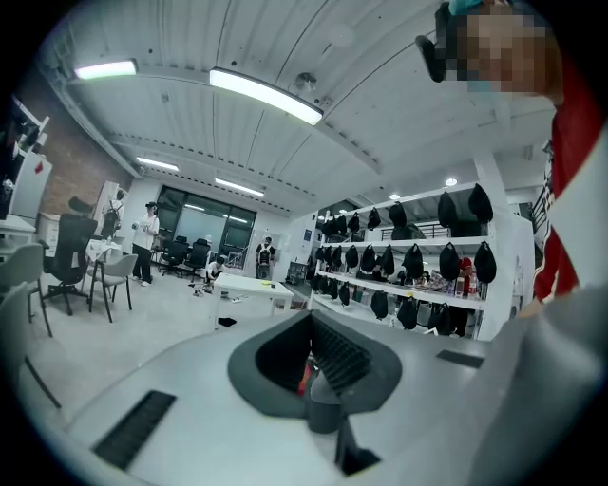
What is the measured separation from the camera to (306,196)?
3.65 m

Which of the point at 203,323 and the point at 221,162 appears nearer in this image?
the point at 203,323

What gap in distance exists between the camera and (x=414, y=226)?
1236 mm

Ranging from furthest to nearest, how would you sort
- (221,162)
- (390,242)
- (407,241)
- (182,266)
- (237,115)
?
(182,266)
(221,162)
(237,115)
(390,242)
(407,241)

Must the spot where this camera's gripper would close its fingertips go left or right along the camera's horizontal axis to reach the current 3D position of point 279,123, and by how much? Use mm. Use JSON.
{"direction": "left", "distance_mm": 396}

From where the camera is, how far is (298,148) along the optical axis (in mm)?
2138

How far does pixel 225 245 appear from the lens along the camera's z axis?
13.630ft

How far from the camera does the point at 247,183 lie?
3543mm

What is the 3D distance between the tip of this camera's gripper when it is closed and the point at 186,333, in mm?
2062

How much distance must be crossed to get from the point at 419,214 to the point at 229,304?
10.974ft

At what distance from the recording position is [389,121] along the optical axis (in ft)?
4.23

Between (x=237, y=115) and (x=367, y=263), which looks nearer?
(x=367, y=263)

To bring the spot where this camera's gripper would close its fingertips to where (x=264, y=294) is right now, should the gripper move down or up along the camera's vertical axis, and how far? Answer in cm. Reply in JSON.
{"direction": "down", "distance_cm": 49.2}

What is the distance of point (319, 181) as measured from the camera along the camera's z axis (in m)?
3.04

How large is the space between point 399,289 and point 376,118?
1.91 m

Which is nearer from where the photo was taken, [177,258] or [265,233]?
[177,258]

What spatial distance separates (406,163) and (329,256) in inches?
75.82

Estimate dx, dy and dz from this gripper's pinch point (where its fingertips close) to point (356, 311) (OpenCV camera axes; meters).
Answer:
(0.571, 0.782, 1.430)

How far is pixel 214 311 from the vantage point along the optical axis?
1.14 meters

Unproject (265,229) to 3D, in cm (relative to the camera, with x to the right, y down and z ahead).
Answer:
(-136.0, -38.4, 455.0)

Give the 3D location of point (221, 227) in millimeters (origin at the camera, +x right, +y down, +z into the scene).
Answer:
(-2691, -432, 4119)

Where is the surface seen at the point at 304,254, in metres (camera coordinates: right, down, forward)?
(-0.102, 0.489, 5.022)

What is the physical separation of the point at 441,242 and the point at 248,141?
114.81 inches

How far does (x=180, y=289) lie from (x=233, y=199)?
305.1cm

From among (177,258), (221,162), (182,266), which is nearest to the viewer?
(221,162)

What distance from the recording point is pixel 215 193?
4.02m

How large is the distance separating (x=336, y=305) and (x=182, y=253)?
13.630 feet
